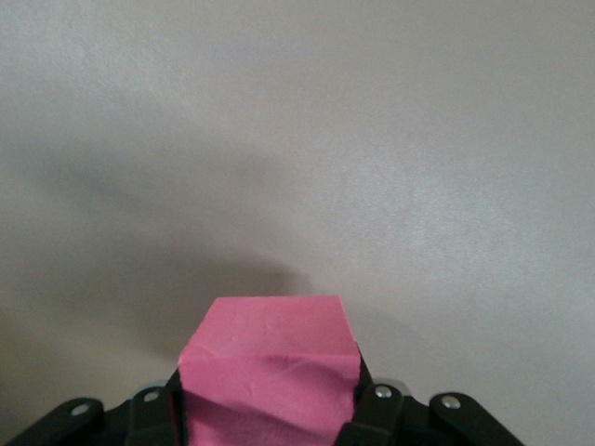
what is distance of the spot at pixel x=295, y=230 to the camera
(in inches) Looks like 8.3 inches.
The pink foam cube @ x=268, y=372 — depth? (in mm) Maybe 112 millimetres.
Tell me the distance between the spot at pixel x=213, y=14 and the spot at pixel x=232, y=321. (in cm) Around 16.5 centimetres, point to point.
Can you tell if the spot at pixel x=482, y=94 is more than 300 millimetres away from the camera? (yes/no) No
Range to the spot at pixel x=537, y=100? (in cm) I'd estimate 20.6 centimetres.
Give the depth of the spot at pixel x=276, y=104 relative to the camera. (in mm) Depth: 202 millimetres.
